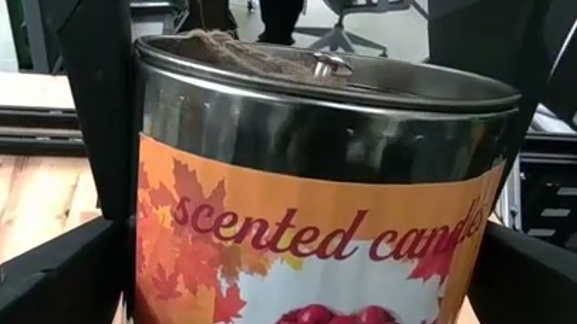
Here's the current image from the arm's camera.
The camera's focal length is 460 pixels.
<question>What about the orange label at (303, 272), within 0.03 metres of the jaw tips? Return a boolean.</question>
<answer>False</answer>
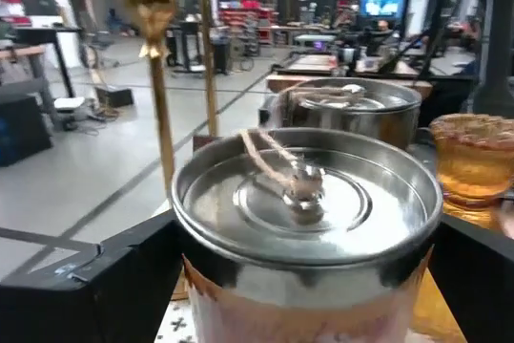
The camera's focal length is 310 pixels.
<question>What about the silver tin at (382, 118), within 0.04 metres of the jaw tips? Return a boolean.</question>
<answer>False</answer>
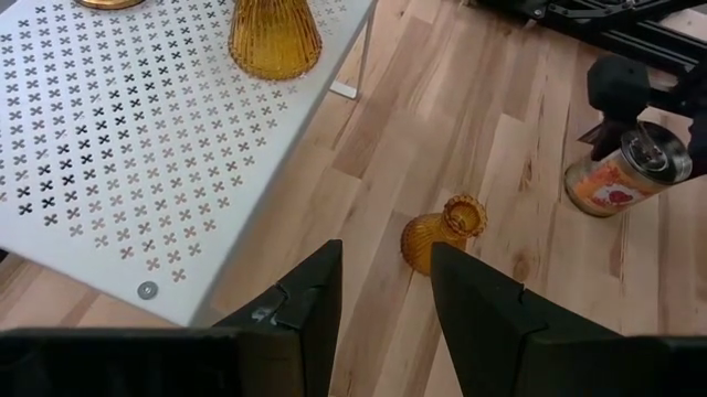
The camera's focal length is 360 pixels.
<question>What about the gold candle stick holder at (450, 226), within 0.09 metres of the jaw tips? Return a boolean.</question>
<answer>False</answer>
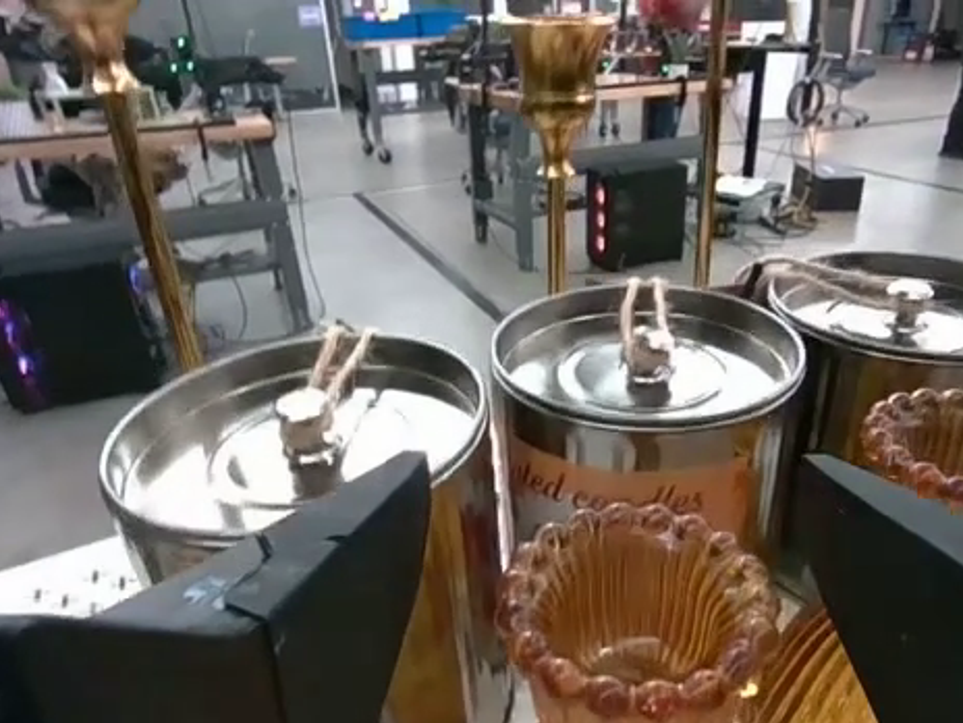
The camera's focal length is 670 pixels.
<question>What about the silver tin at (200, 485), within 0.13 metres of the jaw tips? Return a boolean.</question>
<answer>True</answer>
